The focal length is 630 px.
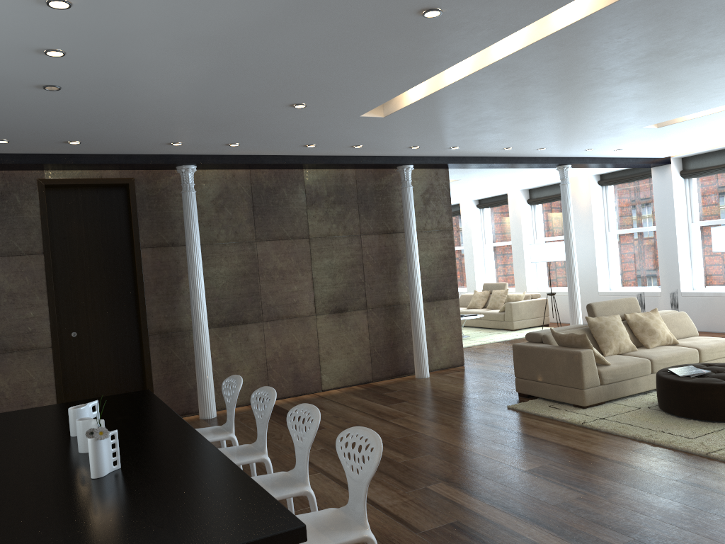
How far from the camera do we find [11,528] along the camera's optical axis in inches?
93.4

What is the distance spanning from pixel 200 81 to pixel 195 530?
322 centimetres

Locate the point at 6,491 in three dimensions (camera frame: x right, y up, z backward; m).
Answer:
(-1.59, -0.98, -2.81)

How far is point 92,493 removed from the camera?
2.69 m

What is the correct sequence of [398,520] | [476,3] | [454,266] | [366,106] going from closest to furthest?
[476,3] → [398,520] → [366,106] → [454,266]

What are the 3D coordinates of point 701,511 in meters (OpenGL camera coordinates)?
(1.99, -1.41, -3.70)

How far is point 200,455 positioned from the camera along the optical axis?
3125 mm

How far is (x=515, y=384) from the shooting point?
6987mm

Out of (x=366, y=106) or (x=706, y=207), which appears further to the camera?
(x=706, y=207)

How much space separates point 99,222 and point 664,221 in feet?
30.1

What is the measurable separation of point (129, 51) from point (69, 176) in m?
3.60

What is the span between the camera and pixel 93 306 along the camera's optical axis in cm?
715

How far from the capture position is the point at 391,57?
14.0ft

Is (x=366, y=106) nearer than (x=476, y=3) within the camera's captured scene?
No

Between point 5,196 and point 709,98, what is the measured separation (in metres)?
7.33

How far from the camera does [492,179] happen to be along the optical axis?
1184 centimetres

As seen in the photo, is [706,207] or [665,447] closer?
[665,447]

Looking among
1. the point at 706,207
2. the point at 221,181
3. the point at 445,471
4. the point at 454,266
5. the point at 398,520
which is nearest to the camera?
the point at 398,520

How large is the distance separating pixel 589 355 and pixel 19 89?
5.36 meters

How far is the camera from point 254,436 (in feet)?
20.4

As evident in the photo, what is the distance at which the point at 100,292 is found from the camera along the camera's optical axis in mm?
7186

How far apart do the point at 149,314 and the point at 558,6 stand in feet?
17.9

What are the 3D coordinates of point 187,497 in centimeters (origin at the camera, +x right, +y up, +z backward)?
(-71, -91, -254)
